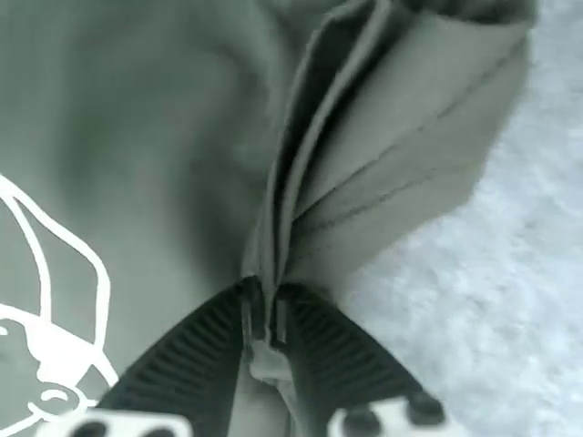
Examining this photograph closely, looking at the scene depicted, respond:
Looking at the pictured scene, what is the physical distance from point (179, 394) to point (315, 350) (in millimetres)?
32

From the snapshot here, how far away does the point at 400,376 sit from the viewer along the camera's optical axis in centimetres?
9.0

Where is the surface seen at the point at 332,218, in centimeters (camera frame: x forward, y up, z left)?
(13.3, -0.1, -1.6)

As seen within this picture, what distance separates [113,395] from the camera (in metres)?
0.086

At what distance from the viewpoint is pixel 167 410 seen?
0.273 feet

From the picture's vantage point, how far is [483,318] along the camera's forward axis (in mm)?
153

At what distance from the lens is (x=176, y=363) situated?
0.095 meters

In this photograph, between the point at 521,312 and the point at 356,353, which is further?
the point at 521,312

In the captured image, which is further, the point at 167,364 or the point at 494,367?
the point at 494,367

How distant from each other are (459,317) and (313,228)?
68 millimetres

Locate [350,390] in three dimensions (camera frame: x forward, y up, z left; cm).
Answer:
(8.8, -3.7, -1.4)

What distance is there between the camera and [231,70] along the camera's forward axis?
4.95 inches

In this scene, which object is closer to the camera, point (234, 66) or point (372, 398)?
point (372, 398)

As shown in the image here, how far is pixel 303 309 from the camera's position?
115 mm

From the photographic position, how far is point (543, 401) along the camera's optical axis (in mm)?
170

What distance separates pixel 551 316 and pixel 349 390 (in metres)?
0.103

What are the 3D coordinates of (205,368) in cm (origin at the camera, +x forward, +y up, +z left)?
(9.5, -3.5, 1.8)

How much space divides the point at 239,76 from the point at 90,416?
96mm

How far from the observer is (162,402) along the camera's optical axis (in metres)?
0.085

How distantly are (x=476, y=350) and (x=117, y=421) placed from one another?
135 mm

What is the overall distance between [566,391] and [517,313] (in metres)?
0.049
